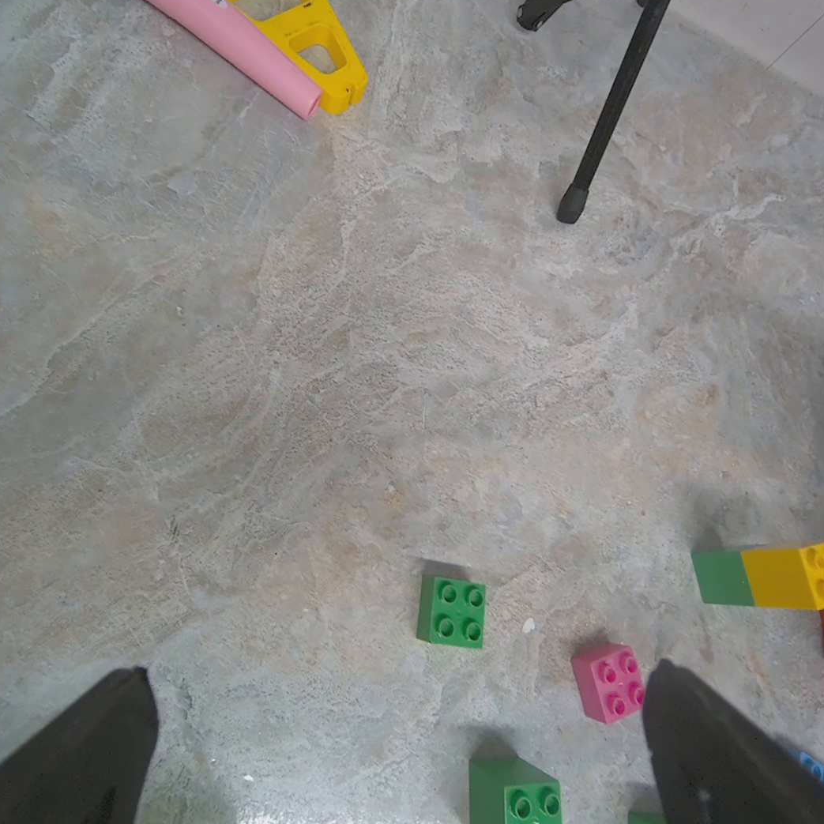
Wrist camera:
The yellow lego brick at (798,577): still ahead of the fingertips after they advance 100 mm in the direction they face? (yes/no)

Yes

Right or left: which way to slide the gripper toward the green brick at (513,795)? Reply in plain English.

The answer is right.

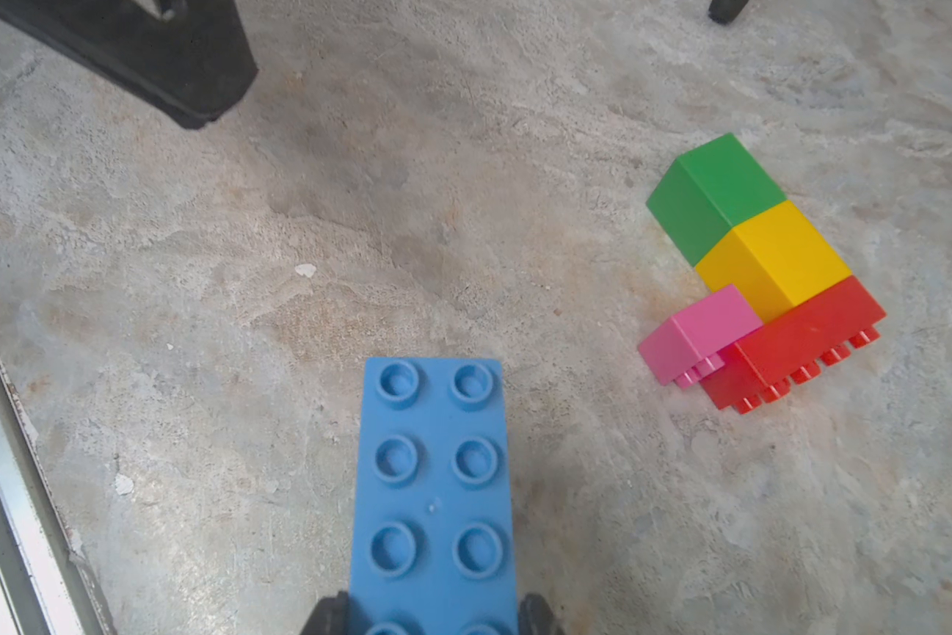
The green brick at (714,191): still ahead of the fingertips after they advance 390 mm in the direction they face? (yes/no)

No

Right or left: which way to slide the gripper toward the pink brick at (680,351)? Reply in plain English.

The answer is right.

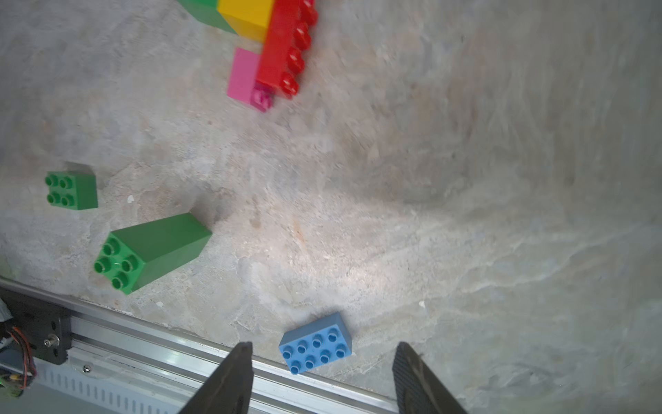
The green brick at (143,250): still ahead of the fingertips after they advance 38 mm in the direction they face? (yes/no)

Yes

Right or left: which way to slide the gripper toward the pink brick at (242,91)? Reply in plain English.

The answer is left.

